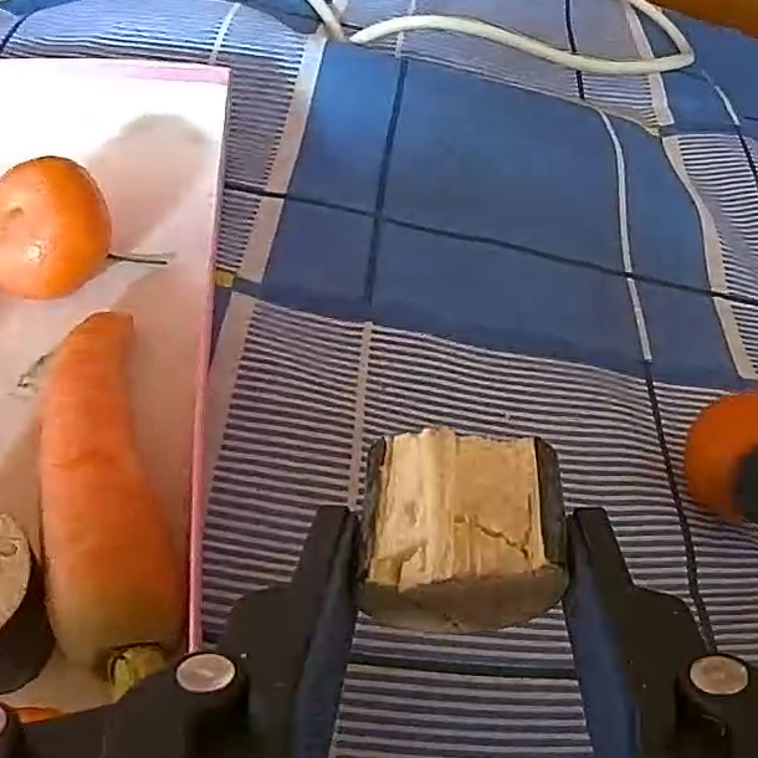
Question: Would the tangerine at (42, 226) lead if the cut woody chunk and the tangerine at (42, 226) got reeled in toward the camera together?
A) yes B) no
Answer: B)

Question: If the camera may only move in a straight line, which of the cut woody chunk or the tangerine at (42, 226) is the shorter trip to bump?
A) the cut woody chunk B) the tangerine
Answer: A)

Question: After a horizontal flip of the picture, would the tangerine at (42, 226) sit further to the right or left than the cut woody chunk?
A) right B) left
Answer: A)

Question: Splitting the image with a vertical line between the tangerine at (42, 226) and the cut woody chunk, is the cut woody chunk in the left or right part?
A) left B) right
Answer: B)

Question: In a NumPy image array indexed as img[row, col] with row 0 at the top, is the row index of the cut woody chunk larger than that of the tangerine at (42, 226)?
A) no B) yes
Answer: B)

